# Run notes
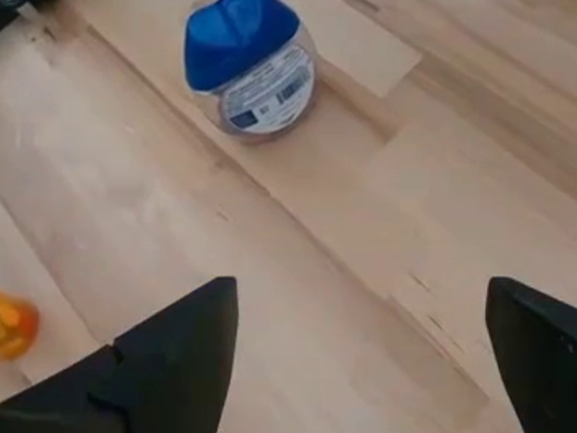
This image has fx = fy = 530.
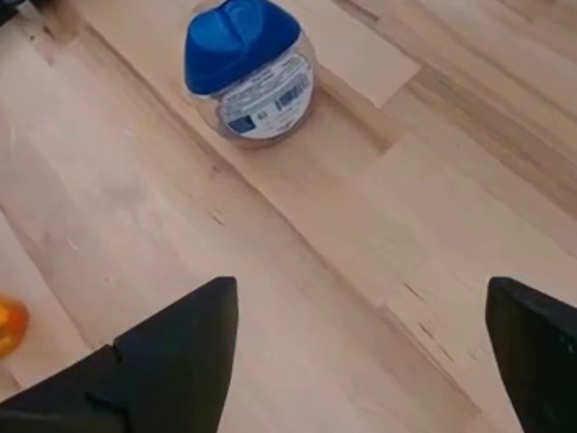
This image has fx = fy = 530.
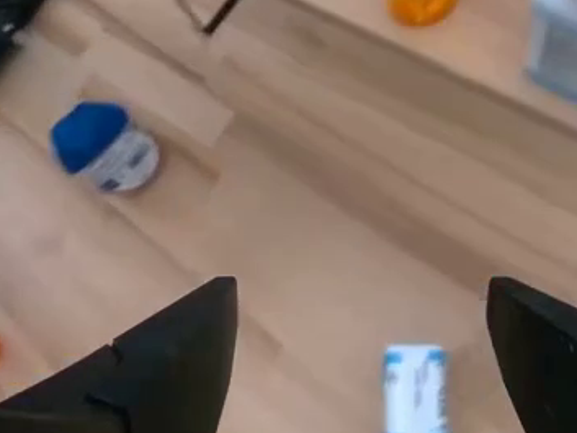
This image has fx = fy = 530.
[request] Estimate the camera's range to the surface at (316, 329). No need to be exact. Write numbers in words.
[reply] Four hundred millimetres
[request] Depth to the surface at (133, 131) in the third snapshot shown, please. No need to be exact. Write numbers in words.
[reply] Four hundred forty-three millimetres
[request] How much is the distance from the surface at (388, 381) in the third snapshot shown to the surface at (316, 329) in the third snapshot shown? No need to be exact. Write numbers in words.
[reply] Eighty-five millimetres
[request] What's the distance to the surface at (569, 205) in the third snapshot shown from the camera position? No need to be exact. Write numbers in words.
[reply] Three hundred sixty-four millimetres
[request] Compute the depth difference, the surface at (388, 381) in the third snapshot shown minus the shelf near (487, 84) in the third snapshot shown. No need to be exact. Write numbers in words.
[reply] Seventy-one millimetres
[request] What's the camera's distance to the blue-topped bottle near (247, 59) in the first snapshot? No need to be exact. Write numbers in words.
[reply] Two hundred seventy-eight millimetres
